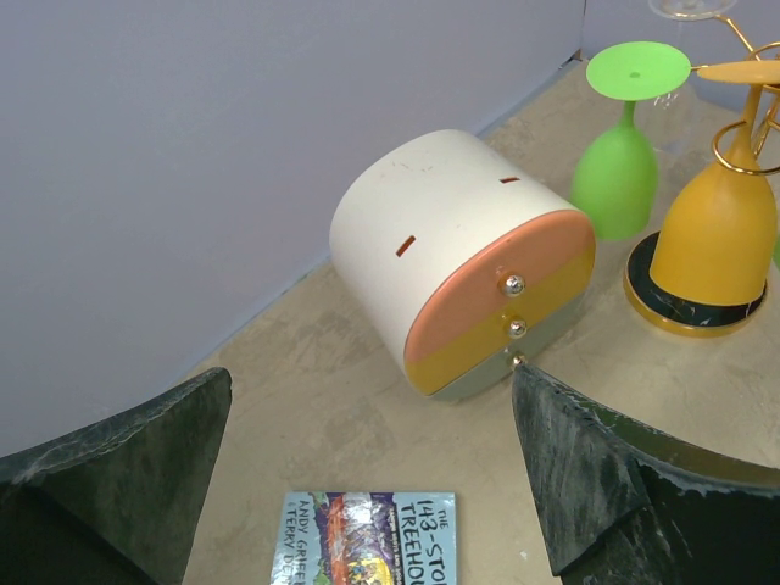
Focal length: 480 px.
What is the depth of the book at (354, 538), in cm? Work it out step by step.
Real span ≈ 19.5 cm
Edges: (278, 538), (455, 538)
Span in the image = 455 − 278 = 177 px
Distance = focal length × real span ÷ span in the image = 480 × 19.5 ÷ 177 = 52.9 cm
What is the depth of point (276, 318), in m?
0.714
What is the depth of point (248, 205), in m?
0.627
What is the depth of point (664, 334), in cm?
56.8
